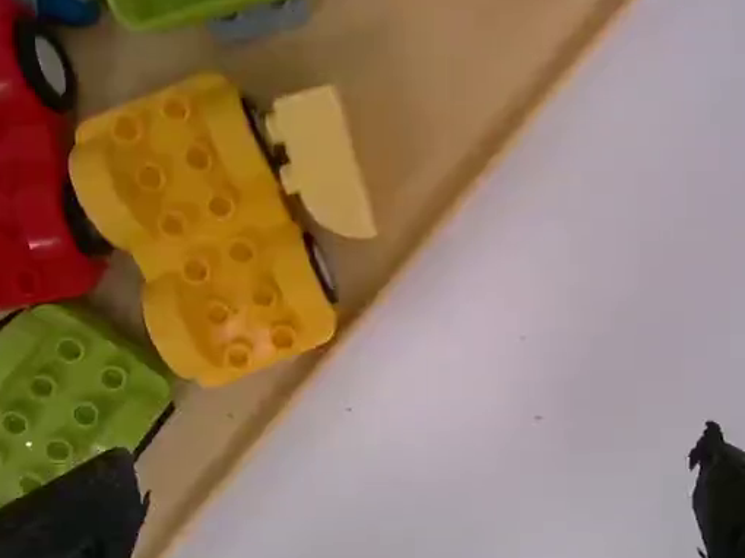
Operator: the pale yellow block how wide
[A] 52 millimetres
[B] 24 millimetres
[C] 239 millimetres
[D] 112 millimetres
Robot: B
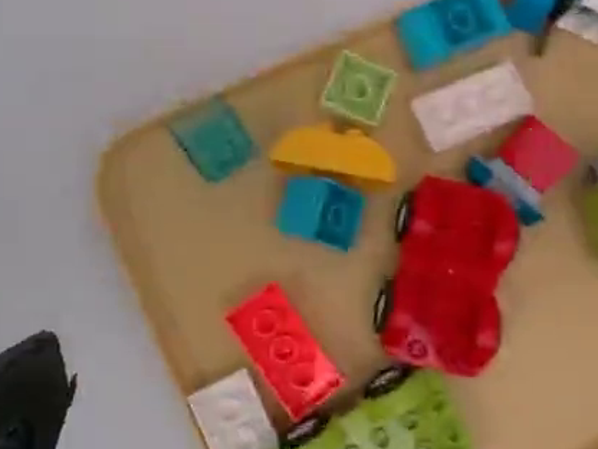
Operator: the yellow block how wide
[A] 48 millimetres
[B] 33 millimetres
[C] 23 millimetres
[D] 69 millimetres
Robot: C
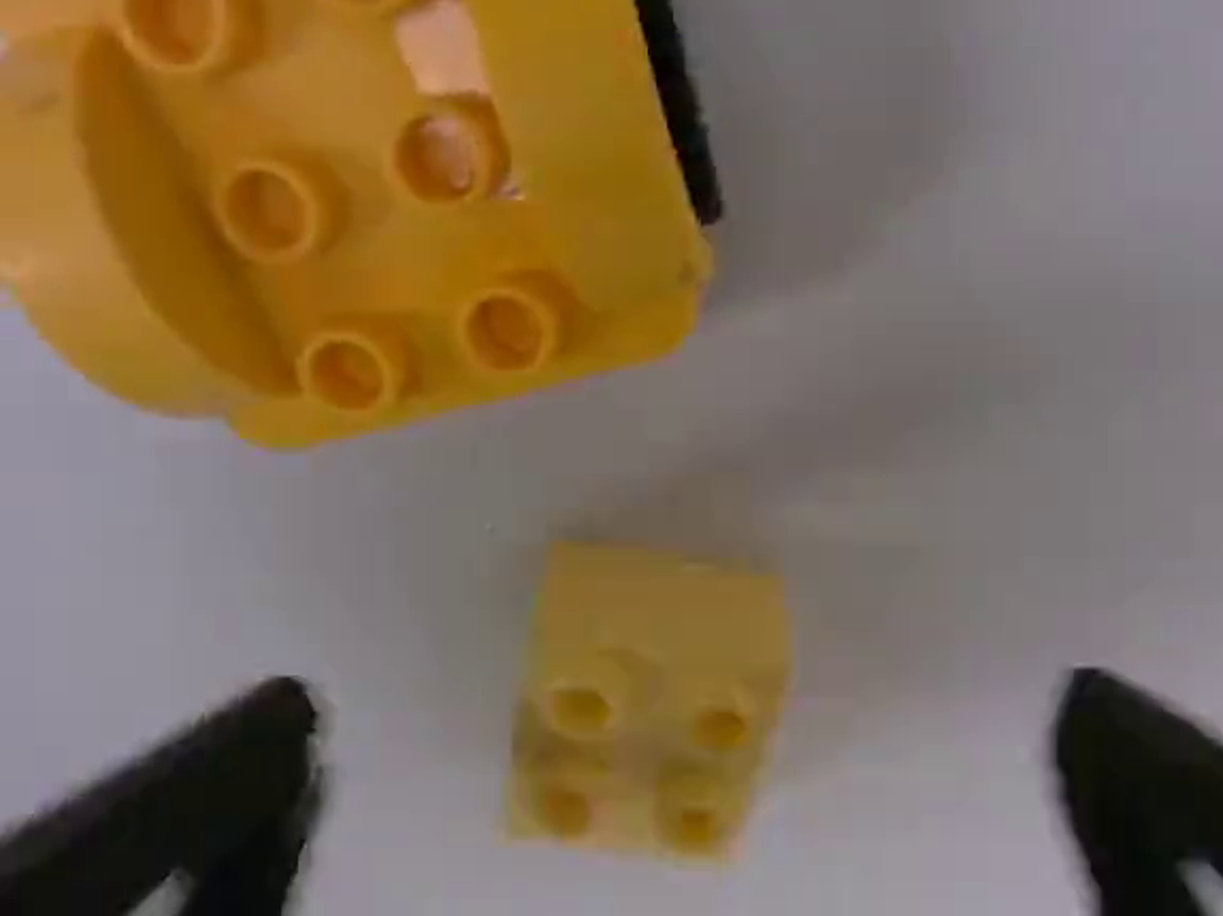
Operator: the yellow brick how wide
[A] 20 millimetres
[B] 31 millimetres
Robot: B
